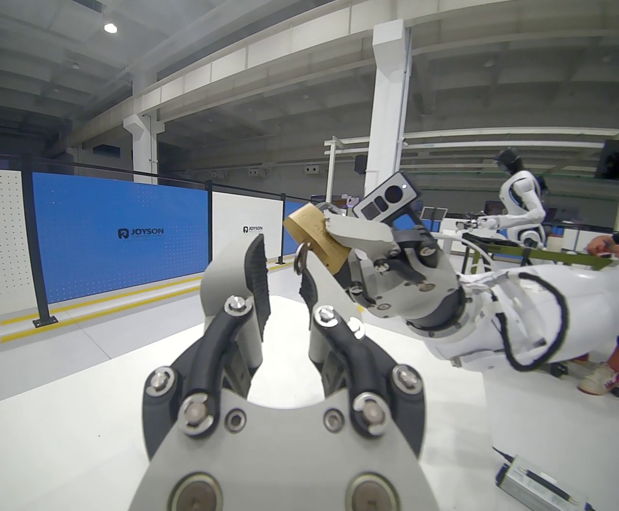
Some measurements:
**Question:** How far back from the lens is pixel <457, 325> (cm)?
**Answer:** 20.9cm.

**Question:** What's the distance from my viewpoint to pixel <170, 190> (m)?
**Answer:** 2.167m.

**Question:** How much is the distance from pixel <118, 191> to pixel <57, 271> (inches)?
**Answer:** 28.9in.

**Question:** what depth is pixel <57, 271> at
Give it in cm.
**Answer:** 155.5cm.

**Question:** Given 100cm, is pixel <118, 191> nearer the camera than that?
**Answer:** No.

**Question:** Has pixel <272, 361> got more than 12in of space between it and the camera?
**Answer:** Yes.

